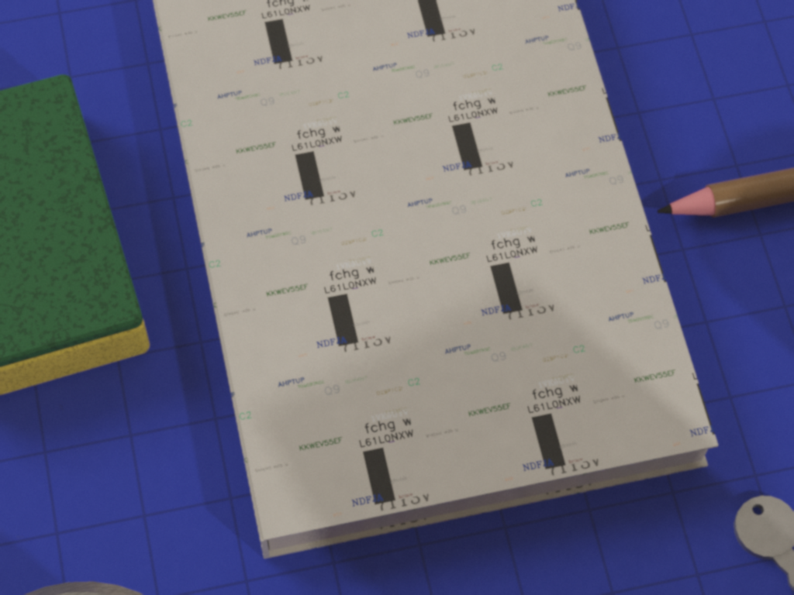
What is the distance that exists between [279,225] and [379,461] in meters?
0.093

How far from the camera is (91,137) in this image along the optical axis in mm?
657

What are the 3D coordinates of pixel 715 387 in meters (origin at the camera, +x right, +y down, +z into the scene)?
(0.111, 0.031, 0.620)

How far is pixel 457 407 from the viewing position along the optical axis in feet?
1.946

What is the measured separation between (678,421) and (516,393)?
0.179 feet

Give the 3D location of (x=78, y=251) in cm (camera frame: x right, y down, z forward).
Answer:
(-10.8, -1.6, 60.6)

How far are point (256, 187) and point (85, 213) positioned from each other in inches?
2.36

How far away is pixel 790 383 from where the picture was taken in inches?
24.45

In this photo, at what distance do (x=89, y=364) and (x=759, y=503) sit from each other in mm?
232

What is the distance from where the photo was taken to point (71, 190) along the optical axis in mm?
616

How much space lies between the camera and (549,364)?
0.600 metres

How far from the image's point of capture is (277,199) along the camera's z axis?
2.050 feet

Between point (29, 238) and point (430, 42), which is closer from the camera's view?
point (29, 238)

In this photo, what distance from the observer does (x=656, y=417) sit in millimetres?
593

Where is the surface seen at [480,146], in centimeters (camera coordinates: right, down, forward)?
(3.0, -5.4, 63.6)

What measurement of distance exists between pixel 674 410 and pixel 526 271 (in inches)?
2.76

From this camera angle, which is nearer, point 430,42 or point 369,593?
point 369,593

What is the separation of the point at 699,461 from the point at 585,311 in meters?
0.064

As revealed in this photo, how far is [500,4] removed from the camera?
0.661 meters

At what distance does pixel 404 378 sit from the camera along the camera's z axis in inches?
23.51
